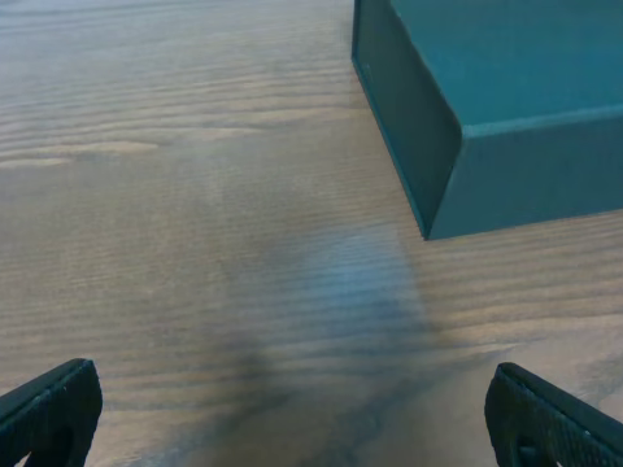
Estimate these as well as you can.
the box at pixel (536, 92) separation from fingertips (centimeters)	17.0
